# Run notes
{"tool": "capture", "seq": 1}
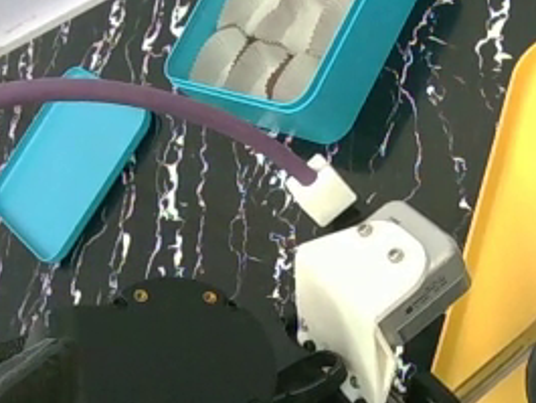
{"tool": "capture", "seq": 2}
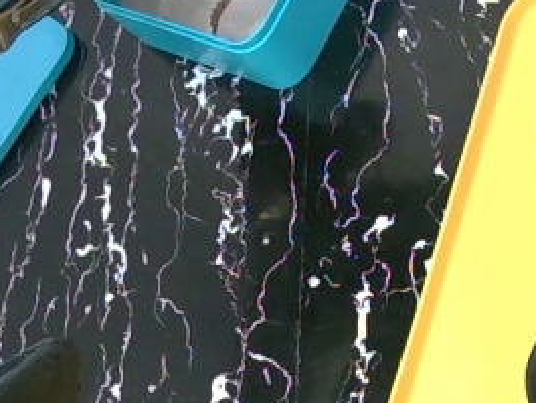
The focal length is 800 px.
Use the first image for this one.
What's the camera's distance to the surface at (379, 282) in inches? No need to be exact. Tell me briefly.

Roughly 11 inches.

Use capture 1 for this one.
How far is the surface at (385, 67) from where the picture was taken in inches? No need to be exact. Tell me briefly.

That's 25 inches.

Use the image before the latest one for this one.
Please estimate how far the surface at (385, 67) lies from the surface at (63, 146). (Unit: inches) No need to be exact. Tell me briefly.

My estimate is 16 inches.

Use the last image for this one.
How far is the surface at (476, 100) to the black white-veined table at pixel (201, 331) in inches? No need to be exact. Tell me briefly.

About 9 inches apart.

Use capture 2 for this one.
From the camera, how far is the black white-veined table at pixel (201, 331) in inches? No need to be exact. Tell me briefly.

21 inches, roughly.

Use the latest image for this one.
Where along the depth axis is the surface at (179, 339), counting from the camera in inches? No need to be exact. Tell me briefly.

The camera is 21 inches from the surface at (179, 339).

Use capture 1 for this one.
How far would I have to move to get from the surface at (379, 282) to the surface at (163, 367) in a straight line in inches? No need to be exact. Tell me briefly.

3 inches or so.

